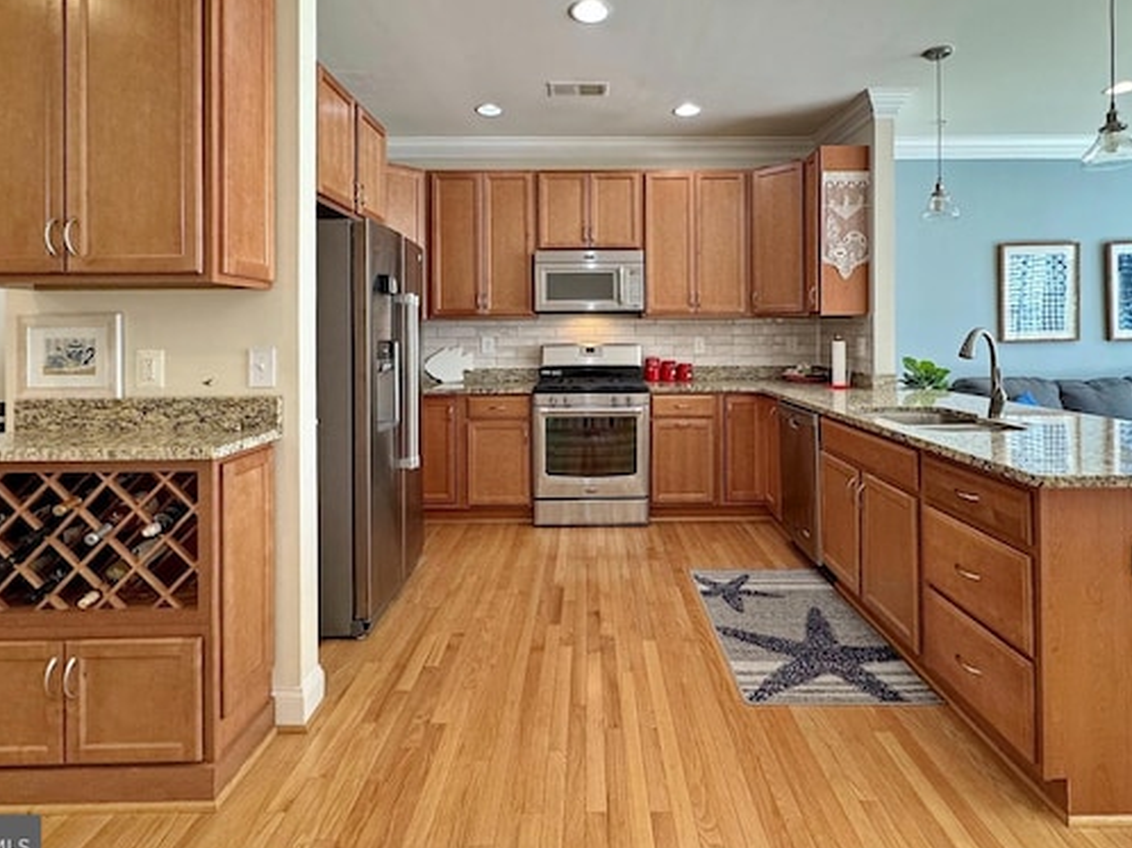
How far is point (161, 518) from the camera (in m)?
1.865
